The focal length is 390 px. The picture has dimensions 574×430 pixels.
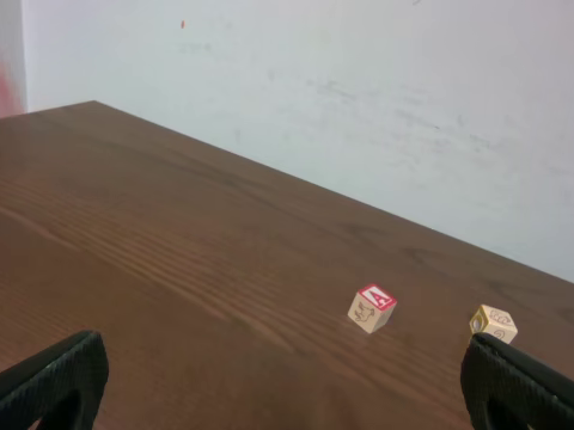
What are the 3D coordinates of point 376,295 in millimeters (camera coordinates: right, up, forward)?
(85, -78, 374)

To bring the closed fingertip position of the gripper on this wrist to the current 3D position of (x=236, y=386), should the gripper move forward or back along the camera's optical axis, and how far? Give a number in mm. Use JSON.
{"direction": "forward", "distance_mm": 190}

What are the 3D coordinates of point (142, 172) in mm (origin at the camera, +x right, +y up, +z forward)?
(-196, 58, 525)

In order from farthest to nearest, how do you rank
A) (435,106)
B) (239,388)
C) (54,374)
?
1. (435,106)
2. (239,388)
3. (54,374)

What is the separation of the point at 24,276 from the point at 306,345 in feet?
0.805

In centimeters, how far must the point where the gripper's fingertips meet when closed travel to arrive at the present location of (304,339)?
25.9

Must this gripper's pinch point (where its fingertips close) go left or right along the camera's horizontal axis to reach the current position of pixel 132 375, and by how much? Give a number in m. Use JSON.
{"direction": "left", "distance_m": 0.107}

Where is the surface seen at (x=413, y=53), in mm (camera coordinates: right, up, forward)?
(183, 235, 564)

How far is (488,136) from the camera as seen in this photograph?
571 millimetres

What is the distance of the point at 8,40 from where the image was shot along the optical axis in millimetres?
756

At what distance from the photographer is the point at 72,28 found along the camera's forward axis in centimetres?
72.9

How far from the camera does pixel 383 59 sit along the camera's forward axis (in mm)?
579

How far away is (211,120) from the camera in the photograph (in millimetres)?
703

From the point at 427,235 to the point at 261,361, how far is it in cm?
37.0

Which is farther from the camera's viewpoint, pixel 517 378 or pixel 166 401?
pixel 166 401

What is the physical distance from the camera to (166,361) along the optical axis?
0.287m

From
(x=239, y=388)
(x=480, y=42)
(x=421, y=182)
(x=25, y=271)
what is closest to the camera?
(x=239, y=388)

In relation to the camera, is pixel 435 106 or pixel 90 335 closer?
pixel 90 335

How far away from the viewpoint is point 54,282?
0.323 meters

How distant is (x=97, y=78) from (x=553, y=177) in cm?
80.7

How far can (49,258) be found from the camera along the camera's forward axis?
34.5cm

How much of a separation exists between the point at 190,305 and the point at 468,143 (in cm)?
46.9

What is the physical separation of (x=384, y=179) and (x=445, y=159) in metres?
0.098

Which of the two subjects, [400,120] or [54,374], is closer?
[54,374]

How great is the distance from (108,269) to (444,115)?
0.500 metres

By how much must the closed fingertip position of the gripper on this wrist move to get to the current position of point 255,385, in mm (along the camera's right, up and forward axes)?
(-22, -94, 195)

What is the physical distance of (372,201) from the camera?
2.176ft
